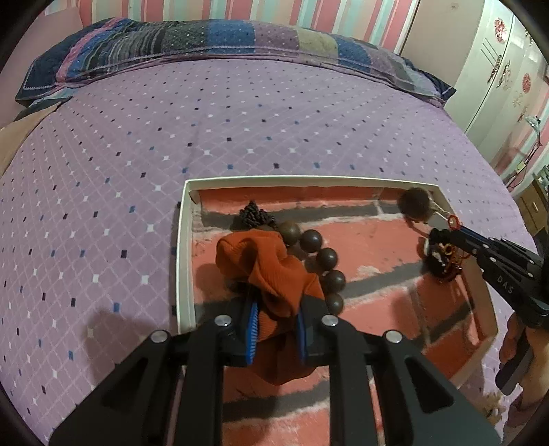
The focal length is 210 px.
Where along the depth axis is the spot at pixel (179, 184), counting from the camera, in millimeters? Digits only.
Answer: 206
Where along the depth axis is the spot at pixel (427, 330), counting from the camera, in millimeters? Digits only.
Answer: 154
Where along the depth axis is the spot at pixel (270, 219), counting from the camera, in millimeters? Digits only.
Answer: 178
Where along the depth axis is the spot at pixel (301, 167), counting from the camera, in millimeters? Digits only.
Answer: 247
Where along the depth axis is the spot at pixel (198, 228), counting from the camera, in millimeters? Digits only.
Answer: 178
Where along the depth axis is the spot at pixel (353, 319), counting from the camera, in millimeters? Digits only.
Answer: 155
